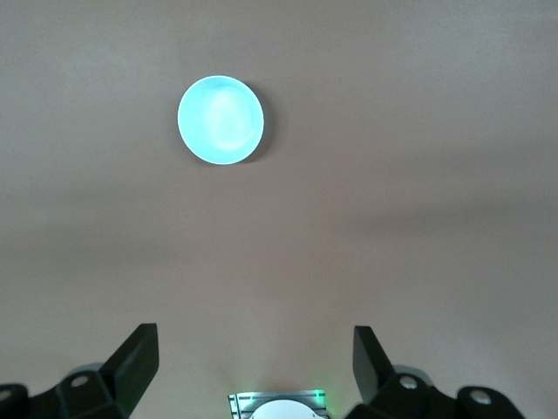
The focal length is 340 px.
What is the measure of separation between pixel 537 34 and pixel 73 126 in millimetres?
682

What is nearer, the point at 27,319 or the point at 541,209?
the point at 541,209

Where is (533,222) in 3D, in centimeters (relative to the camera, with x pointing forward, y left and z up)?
(54.7, -41.3, -1.8)

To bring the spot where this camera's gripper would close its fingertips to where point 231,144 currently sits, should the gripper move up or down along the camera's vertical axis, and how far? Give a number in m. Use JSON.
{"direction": "up", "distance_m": 0.161}

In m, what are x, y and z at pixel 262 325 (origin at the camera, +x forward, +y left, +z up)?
(0.627, 0.034, -0.212)

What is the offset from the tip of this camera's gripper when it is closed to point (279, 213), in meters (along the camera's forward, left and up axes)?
(0.390, -0.008, 0.056)

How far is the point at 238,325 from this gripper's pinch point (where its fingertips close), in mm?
494

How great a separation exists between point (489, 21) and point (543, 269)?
41.3 centimetres

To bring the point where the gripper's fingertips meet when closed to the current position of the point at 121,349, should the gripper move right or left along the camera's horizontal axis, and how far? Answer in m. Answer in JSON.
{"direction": "left", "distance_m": 0.049}

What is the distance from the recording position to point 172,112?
1.660 feet

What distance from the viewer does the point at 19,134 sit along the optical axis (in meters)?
0.523

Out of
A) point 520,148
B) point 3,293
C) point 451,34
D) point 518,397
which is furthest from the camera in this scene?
point 518,397

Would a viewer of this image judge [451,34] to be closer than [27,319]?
Yes

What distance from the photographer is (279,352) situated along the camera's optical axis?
64.7 cm

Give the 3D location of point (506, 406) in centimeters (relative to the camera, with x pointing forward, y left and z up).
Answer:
(9.3, -6.3, -5.4)

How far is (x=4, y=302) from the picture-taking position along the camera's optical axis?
0.626m

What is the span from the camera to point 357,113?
1.637 feet

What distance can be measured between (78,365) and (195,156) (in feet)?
1.645

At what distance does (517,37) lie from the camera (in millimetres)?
460

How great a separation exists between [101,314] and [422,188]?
0.615 meters

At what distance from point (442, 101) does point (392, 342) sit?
1.420 ft

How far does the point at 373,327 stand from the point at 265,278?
0.224 m

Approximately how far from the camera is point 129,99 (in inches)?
19.74

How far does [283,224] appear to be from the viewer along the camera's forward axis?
560 mm

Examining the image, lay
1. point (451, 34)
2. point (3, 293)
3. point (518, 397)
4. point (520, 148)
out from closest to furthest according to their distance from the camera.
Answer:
point (451, 34) < point (520, 148) < point (3, 293) < point (518, 397)

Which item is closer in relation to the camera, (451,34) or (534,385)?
(451,34)

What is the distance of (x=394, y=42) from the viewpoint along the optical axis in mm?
466
